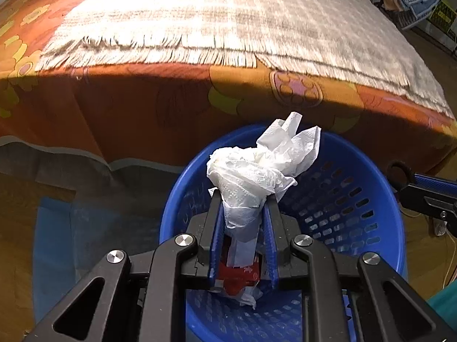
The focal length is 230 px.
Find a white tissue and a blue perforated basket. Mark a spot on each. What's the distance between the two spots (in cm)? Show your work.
White tissue: pixel (251, 174), depth: about 11.4 cm
Blue perforated basket: pixel (343, 202), depth: about 28.9 cm
Difference across the image: about 15.4 cm
Depth difference = 28.9 - 11.4 = 17.5 cm
Straight-line distance = sqrt(difference across the image^2 + depth difference^2) = sqrt(15.4^2 + 17.5^2) = 23.3 cm
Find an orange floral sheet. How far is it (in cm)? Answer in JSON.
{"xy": [121, 114], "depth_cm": 21.7}
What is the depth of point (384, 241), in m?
0.210
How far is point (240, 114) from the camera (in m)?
0.225
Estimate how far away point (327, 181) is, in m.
0.295
